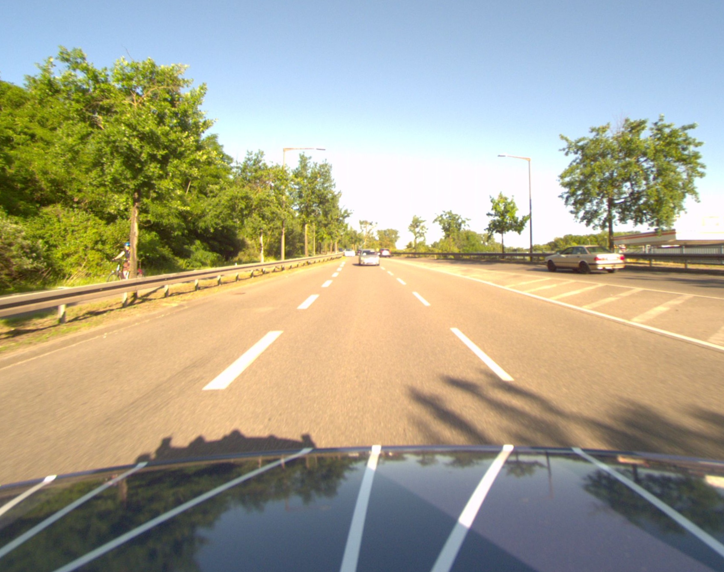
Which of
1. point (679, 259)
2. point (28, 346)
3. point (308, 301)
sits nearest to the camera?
point (28, 346)

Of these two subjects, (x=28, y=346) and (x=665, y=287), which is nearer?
(x=28, y=346)

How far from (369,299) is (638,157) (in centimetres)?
2202

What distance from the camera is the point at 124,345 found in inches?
296

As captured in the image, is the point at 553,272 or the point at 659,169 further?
the point at 659,169

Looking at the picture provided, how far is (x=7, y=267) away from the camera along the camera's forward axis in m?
12.7

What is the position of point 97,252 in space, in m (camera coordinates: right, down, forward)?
(-13.17, -1.76, 20.02)

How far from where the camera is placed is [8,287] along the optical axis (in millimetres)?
13060

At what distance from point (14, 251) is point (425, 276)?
635 inches

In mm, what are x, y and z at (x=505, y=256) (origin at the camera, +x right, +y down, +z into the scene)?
(13457, -2855, 35588)

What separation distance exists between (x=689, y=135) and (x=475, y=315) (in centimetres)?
2013

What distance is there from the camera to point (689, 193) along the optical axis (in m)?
21.2

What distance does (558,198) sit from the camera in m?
25.0

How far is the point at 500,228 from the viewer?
121ft

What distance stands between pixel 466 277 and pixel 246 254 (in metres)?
25.2

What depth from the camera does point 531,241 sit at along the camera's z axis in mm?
30319

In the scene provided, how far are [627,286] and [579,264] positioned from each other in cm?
518

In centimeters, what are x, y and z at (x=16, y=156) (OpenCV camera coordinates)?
(-1804, -686, 2068)

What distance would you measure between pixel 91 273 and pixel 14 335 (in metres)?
10.7

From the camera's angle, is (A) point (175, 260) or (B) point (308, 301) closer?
(B) point (308, 301)

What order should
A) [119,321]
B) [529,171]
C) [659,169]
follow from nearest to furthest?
[119,321] < [659,169] < [529,171]

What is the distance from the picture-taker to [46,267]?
15.0m

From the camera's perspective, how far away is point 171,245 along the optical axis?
23.9 m
